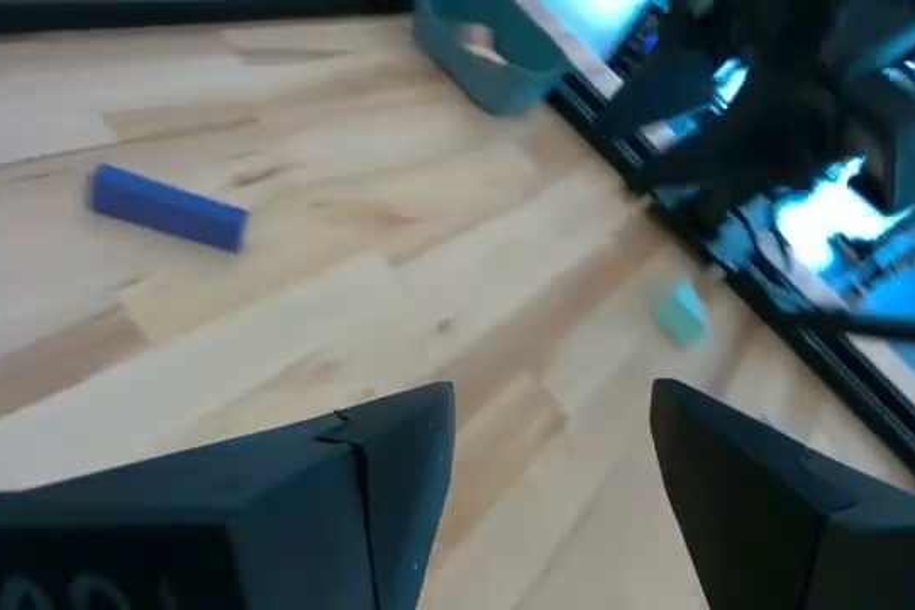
1. Distance from the jaw tips to the blue block at (133, 197) along the approach axis in centimetres? Answer in JSON.
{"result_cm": 19.6}
2. Is the tool tip left of the blue block at (133, 197)? Answer in JSON.
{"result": false}
3. If I want the jaws centered on the blue block at (133, 197) vertically in the wrist view, how far up or down do I go in centimetres? Answer in JSON. Positive means down.
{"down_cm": -1.3}
